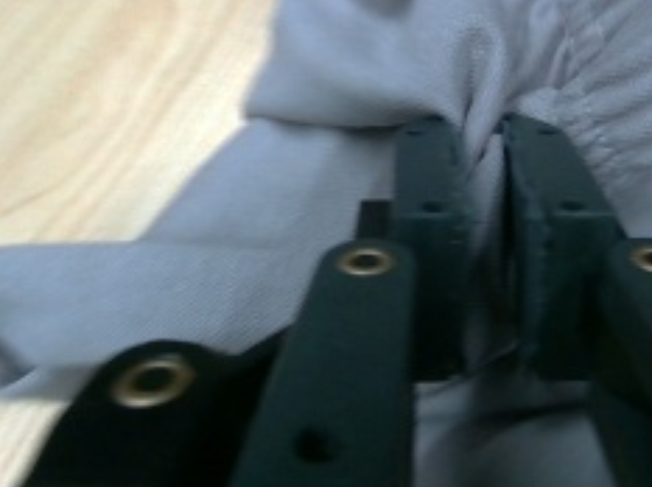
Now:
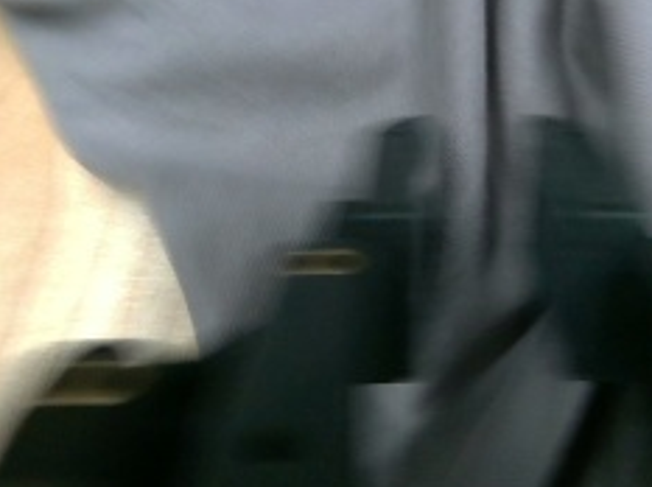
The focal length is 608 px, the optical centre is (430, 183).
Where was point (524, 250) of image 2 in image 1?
moved
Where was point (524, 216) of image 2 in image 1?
moved
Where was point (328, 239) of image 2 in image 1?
on the gripper
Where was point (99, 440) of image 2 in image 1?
on the gripper
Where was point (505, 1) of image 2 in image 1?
out of view
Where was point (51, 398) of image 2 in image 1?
on the gripper
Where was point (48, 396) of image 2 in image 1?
on the gripper
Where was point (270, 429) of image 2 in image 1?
on the gripper
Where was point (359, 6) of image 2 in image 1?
out of view
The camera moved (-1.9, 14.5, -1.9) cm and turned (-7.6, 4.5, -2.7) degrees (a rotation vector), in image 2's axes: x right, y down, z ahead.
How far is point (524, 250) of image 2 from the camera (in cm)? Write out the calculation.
Same point in image 1: it moved, so can't triangulate
Depth ~ 10.1 cm
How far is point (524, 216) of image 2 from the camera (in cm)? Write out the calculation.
Same point in image 1: it moved, so can't triangulate
Depth ~ 10.1 cm
